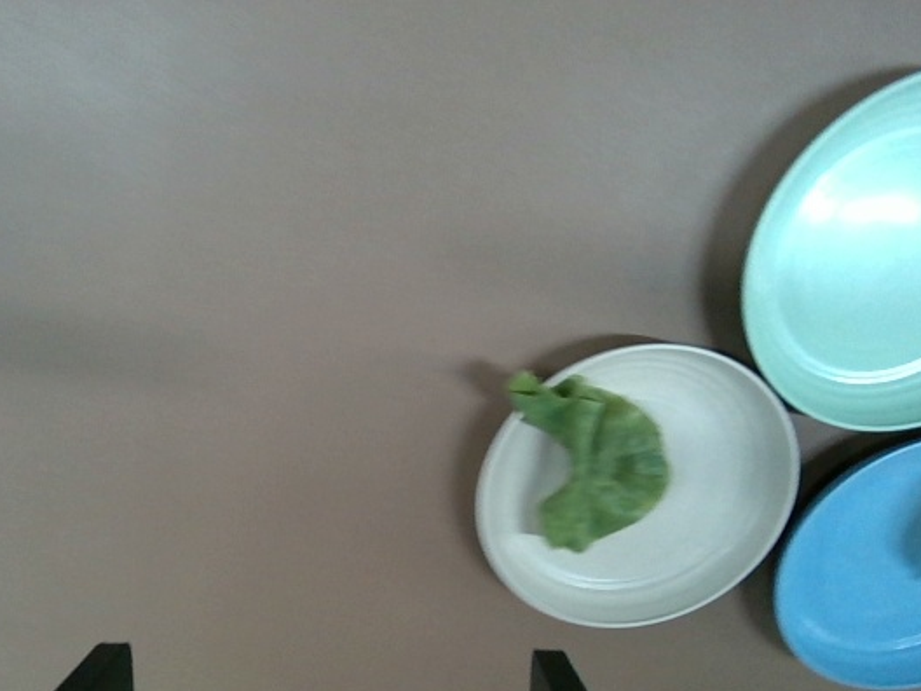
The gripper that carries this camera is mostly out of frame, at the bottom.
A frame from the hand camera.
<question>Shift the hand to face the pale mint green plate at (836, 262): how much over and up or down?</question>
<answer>27.4 centimetres right / 13.6 centimetres up</answer>
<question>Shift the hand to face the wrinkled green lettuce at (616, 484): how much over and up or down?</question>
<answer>16.5 centimetres right / 0.1 centimetres up</answer>
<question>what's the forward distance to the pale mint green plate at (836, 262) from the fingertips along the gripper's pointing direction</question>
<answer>23.2 centimetres</answer>
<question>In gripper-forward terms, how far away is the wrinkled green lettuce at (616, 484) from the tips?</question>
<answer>27.1 centimetres</answer>
